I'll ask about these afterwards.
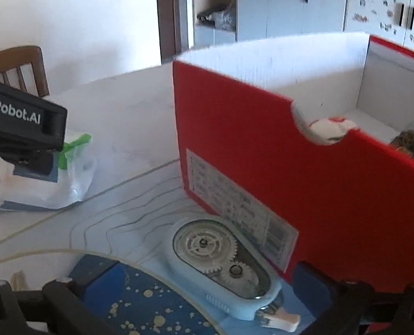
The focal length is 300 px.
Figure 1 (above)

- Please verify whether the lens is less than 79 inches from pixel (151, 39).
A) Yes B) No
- A
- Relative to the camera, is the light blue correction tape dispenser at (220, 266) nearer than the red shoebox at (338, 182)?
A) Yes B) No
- B
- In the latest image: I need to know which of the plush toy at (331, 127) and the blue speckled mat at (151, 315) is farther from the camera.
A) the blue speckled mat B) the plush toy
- B
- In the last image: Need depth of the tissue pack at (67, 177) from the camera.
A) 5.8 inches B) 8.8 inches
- B
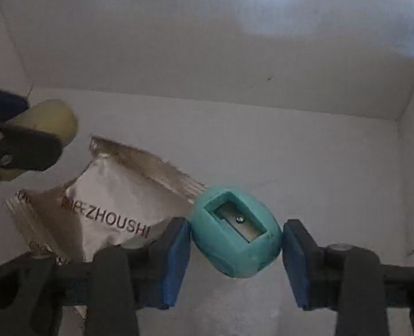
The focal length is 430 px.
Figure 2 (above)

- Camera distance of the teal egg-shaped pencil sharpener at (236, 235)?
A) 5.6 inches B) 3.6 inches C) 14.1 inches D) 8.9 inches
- A
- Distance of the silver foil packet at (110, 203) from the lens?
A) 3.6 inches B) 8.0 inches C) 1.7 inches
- B
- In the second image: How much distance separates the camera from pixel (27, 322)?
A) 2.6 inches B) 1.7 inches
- A
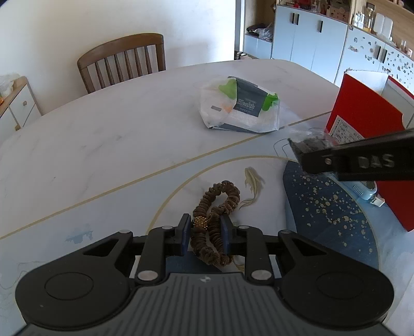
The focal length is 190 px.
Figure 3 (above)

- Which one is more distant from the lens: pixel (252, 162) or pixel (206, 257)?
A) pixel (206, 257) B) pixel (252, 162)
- B
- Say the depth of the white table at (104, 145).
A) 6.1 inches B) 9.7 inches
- B
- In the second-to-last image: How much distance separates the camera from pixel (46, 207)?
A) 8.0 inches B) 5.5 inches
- A
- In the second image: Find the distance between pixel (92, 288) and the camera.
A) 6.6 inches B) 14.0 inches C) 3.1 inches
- C
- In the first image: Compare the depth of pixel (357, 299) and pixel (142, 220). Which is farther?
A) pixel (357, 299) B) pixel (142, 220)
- B
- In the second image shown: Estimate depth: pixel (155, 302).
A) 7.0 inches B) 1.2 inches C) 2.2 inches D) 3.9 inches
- D
